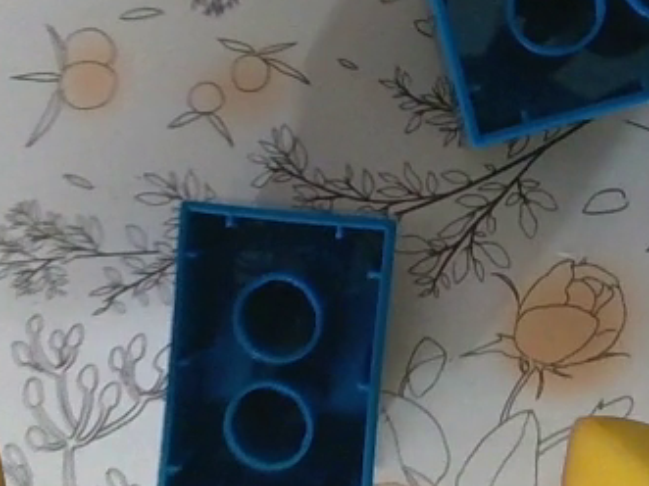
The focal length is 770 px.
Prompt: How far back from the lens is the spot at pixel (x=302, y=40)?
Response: It's about 13.1 cm away.

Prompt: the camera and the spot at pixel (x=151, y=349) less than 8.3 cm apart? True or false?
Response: False

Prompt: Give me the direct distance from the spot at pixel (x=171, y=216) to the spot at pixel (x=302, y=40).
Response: It's about 3.9 cm.

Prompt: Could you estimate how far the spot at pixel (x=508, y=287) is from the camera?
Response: The spot at pixel (x=508, y=287) sits about 13.1 cm away.

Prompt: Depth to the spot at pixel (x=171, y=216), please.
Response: I'd estimate 13.6 cm.

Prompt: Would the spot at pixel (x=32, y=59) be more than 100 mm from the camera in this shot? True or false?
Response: True

